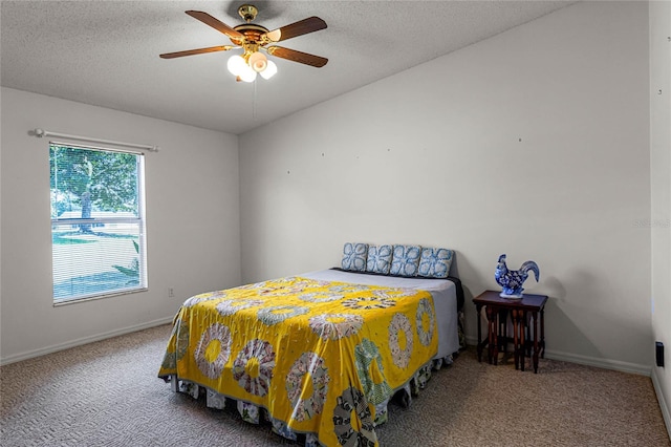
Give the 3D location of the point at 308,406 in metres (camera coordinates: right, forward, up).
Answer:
(-0.13, 1.86, -0.91)

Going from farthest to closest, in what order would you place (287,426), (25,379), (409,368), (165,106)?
(165,106)
(25,379)
(409,368)
(287,426)

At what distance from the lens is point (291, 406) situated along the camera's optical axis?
6.38 feet

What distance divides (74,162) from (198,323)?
245 cm

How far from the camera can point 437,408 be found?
2.33 m

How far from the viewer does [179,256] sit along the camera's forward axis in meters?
4.62

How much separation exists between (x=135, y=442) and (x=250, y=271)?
3.29 meters

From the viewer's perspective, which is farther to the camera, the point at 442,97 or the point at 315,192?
the point at 315,192

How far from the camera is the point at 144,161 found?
4273 mm

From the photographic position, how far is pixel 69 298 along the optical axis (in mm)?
3705

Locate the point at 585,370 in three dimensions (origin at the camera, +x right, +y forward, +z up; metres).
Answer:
(1.89, 2.83, -1.11)

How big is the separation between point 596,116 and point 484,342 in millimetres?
1985

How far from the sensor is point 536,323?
2855 mm

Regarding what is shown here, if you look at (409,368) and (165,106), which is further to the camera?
(165,106)

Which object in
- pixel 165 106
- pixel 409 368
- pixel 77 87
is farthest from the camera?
pixel 165 106

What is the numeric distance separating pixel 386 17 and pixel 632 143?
2057 mm

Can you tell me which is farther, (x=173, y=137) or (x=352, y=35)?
(x=173, y=137)

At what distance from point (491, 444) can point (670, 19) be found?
2434 millimetres

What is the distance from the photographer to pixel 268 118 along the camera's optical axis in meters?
4.84

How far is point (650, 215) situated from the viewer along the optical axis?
2.71 metres

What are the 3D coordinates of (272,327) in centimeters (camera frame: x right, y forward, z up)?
(-37, 216, -60)

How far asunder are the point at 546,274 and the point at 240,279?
3894mm

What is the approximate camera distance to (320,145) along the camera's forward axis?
4.55 m
